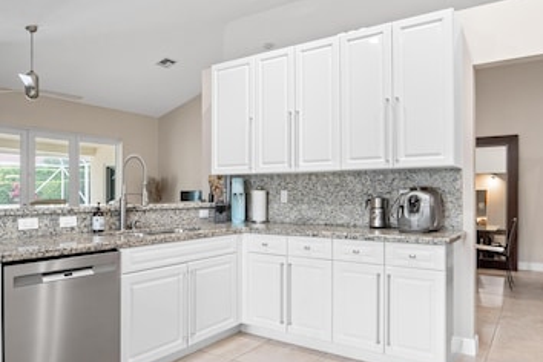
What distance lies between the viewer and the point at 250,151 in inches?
151

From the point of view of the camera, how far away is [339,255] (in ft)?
9.93

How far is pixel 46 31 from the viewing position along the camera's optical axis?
5249 mm

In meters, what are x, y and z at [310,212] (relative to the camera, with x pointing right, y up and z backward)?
(0.36, -0.29, -3.90)

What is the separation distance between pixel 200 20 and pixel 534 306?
499 cm

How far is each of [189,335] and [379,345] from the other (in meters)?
1.32

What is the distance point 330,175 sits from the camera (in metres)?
3.80

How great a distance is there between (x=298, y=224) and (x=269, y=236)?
1.76ft

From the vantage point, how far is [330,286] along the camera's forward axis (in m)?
3.08

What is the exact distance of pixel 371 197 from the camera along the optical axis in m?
3.52

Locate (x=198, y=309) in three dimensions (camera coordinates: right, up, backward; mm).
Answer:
(-526, -930, -3102)

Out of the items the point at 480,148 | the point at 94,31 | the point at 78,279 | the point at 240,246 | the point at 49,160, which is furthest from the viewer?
the point at 49,160

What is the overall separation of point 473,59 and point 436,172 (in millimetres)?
888

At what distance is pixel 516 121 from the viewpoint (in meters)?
6.50

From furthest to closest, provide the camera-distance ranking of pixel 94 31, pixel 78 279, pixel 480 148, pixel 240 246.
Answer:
pixel 480 148
pixel 94 31
pixel 240 246
pixel 78 279

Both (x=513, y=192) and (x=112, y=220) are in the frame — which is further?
(x=513, y=192)

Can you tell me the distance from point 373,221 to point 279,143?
101 cm

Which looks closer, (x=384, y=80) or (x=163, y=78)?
(x=384, y=80)

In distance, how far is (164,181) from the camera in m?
9.79

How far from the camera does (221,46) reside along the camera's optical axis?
6.76 metres

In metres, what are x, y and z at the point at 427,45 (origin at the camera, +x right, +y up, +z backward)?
(1.07, 0.93, -2.93)

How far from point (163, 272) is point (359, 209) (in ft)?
5.59

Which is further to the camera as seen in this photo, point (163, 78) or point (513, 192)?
point (163, 78)
